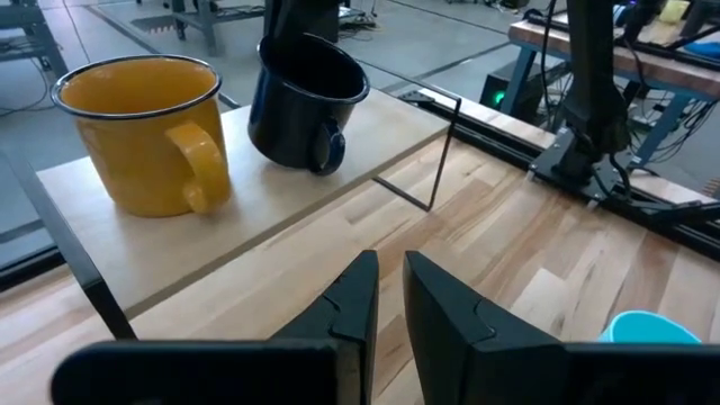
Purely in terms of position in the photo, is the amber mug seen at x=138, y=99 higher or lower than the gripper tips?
higher
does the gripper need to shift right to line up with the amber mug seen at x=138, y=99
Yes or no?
no
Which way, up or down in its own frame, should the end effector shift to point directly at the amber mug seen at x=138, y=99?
up
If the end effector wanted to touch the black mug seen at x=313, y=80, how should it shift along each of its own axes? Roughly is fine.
6 centimeters left, 5 centimeters up, 30 centimeters forward
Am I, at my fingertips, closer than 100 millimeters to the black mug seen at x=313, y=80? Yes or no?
no
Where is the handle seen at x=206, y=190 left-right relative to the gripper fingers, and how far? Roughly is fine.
12 centimeters left
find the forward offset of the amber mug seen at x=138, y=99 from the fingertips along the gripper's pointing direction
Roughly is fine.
22 centimeters
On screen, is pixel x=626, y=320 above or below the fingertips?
below
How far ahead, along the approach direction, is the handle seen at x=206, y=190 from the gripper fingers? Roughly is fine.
15 centimeters
